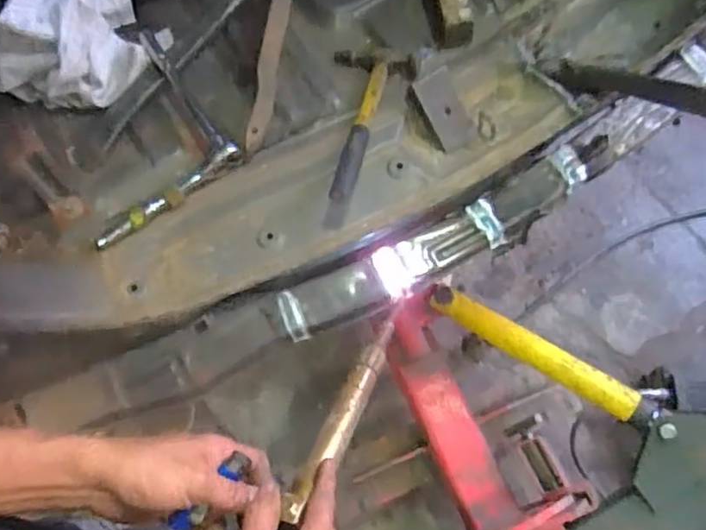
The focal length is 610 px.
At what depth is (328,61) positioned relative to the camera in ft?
2.636

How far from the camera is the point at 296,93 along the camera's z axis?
778mm

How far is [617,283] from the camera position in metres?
1.457

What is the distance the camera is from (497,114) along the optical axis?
78.5 centimetres

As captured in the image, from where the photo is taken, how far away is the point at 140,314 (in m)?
0.657

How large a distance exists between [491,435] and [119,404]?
0.818 m

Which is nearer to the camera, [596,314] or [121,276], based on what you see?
[121,276]

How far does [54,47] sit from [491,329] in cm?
83.3

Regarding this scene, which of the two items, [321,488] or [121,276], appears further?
[121,276]

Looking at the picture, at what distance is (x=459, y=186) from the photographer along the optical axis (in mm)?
717

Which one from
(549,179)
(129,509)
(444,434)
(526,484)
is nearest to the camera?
(129,509)

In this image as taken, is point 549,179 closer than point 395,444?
Yes

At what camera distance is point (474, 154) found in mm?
753

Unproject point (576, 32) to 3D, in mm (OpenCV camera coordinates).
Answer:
(309, -321, 851)

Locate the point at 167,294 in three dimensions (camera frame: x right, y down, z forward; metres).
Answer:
(-0.208, 0.034, 0.675)

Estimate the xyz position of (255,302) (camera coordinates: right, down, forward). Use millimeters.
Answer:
(-114, 44, 707)

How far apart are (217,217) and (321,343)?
25.88 inches

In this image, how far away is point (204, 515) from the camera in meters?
0.482

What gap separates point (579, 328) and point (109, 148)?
1.105 meters

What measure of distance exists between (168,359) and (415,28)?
1.740 ft

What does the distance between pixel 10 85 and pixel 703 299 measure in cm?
147.1

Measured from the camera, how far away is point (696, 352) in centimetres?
138.2

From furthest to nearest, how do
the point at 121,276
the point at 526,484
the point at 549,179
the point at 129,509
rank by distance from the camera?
1. the point at 526,484
2. the point at 549,179
3. the point at 121,276
4. the point at 129,509
